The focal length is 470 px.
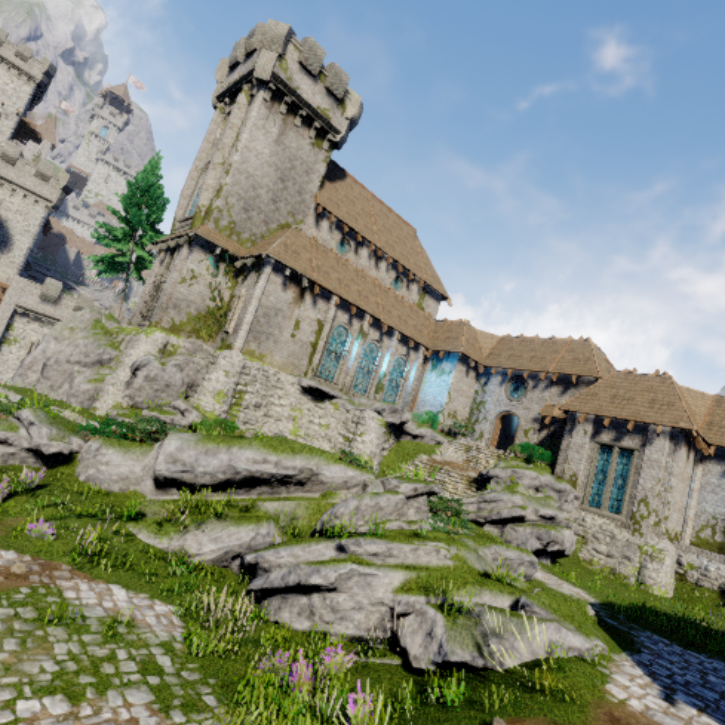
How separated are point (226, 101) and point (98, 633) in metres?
32.6

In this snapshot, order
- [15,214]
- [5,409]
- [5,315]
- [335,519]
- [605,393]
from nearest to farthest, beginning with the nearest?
[335,519] → [5,409] → [605,393] → [5,315] → [15,214]

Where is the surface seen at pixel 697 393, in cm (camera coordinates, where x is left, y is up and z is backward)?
(-1922, -178, -2607)

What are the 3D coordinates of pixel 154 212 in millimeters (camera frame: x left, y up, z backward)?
(15045, 10936, -35571)

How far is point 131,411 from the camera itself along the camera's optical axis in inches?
945

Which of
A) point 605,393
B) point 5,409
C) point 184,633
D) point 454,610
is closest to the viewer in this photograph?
point 184,633

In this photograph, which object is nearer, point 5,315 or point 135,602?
point 135,602

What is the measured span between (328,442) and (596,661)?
1960 centimetres

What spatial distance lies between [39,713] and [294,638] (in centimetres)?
526

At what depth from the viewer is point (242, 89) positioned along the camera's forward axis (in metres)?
30.4

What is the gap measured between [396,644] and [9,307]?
50.3 meters

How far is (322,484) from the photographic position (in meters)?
16.4

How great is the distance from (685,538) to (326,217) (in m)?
28.6

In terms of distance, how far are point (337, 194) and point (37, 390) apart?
22.4 m

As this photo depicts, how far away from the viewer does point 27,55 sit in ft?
197

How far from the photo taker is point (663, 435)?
75.6 feet

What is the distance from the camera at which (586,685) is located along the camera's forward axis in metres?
7.77

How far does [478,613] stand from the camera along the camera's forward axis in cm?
956

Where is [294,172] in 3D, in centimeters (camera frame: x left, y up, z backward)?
(438, 1241, -3130)

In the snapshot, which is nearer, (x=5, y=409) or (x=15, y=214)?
(x=5, y=409)

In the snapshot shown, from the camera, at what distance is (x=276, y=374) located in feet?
91.0

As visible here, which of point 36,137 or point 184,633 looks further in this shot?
point 36,137

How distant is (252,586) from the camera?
1170 centimetres
